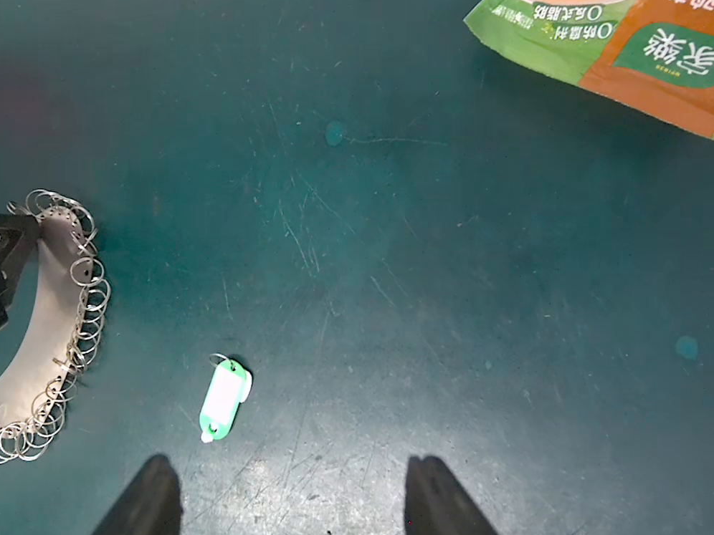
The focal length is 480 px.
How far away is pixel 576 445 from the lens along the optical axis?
27.9cm

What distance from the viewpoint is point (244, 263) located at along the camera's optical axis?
12.58 inches

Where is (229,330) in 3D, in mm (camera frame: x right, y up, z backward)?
(-87, -38, -321)

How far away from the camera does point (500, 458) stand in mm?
286

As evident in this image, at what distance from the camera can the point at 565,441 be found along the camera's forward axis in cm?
28.0

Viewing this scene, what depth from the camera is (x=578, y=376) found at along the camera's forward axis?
27.9 centimetres

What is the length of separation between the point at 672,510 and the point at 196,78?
0.361 m

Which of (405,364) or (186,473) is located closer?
(405,364)

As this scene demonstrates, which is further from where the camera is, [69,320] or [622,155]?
[69,320]

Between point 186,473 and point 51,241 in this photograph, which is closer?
point 186,473

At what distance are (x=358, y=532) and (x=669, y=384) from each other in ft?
0.588

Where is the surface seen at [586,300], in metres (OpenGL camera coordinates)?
(0.117, -0.014, -0.279)

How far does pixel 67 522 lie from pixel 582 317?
1.202ft

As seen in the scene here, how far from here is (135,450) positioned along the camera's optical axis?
0.334 metres

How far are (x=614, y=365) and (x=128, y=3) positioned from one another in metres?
0.401

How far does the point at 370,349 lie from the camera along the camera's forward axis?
30.1 cm

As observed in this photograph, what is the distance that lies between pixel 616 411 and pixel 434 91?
0.613 feet

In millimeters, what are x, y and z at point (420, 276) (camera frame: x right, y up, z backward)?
(35, -3, -296)

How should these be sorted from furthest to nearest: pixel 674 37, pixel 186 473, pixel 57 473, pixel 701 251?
pixel 57 473 > pixel 186 473 > pixel 701 251 > pixel 674 37

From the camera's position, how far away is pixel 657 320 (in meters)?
0.272

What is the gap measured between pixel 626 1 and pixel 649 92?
0.049 metres

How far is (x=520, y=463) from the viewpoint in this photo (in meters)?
0.284

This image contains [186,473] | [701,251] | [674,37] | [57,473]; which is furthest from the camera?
[57,473]
